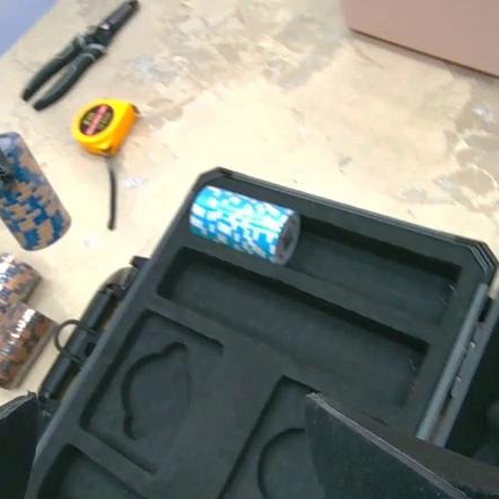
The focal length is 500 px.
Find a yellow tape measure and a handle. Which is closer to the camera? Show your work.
Yellow tape measure: pixel (105, 119), depth ~ 49.1 cm
Handle: pixel (75, 46), depth ~ 58.0 cm
Depths: 49.1 < 58.0
Closer: yellow tape measure
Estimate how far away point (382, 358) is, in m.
0.299
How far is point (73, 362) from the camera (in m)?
0.387
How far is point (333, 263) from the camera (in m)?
0.335
